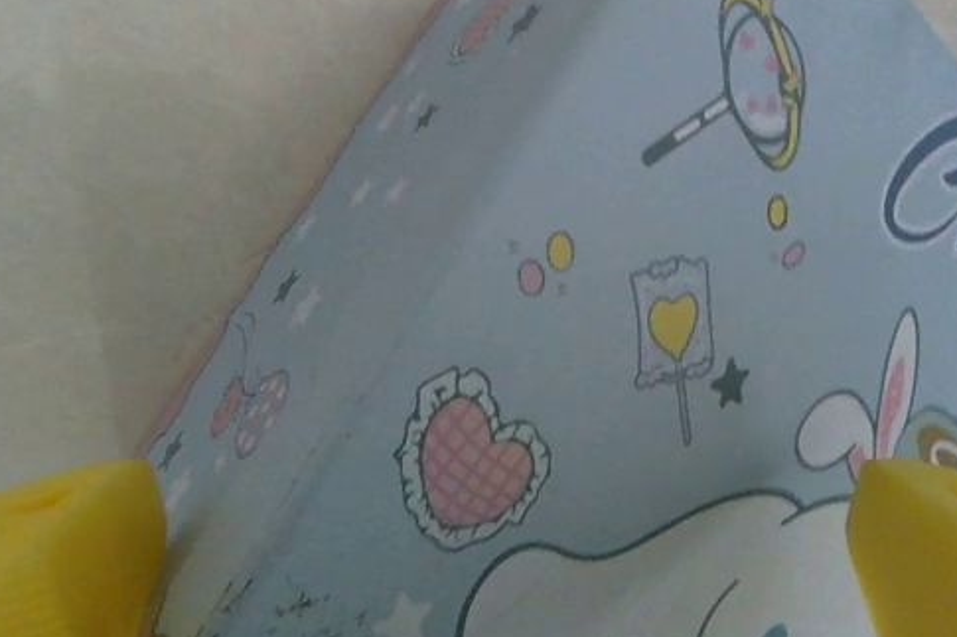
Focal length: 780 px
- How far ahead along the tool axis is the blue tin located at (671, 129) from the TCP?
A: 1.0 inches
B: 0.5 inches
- B
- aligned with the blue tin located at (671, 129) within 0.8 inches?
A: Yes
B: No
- B
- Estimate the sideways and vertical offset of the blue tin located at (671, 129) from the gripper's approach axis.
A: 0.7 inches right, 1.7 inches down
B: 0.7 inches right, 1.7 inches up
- B
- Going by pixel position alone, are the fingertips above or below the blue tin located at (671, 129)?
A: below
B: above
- A
